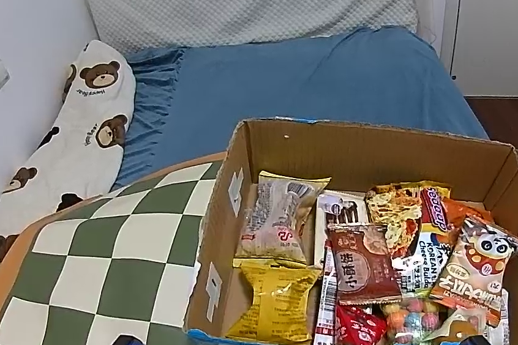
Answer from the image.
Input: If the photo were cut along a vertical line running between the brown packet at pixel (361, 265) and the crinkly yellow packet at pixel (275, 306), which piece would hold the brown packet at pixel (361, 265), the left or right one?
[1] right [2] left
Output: [1]
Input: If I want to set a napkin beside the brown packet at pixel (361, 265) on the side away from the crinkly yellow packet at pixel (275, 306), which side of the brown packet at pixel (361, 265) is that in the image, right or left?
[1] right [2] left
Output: [1]
